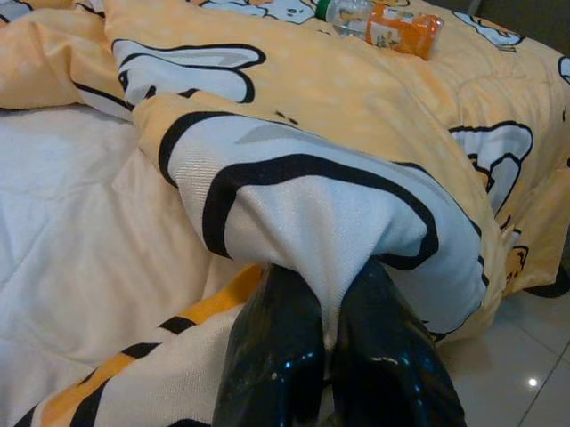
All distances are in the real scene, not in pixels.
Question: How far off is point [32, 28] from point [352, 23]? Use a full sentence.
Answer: Measured point to point, point [352, 23] and point [32, 28] are 0.399 m apart.

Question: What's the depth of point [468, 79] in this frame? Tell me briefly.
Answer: The z-distance from the camera to point [468, 79] is 0.474 m.

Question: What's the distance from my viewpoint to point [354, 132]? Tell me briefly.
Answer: The depth of point [354, 132] is 0.237 m.

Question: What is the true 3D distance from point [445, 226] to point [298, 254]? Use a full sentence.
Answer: The segment joining point [445, 226] and point [298, 254] has a length of 0.049 m.

